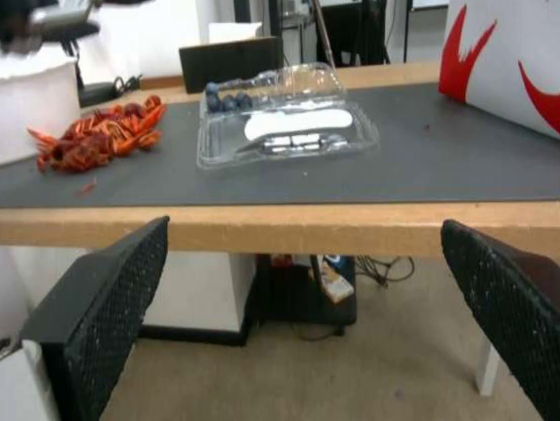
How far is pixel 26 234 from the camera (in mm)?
324

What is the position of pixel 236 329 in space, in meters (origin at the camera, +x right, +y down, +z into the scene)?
(-0.164, 0.343, 1.242)

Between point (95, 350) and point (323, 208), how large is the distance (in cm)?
21.8

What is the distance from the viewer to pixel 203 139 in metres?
0.38

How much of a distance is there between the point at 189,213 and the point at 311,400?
91.4cm

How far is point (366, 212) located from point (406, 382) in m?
0.98

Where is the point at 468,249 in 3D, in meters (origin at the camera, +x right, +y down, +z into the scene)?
(0.059, 0.009, 0.101)

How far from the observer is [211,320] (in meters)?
1.25

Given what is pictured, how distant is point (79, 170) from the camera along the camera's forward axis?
0.40 m

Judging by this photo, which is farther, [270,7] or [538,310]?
[270,7]

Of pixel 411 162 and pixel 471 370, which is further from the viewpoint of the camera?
pixel 471 370

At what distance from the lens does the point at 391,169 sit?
0.32m

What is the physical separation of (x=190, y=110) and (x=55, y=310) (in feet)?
1.90

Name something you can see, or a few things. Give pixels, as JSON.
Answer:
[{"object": "container", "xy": [275, 89]}]

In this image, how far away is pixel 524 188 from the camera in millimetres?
263

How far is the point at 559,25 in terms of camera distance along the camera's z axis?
0.30 m

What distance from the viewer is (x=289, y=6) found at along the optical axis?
6.202ft

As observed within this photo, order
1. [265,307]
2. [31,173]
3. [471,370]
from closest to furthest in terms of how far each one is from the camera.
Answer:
[31,173] → [471,370] → [265,307]
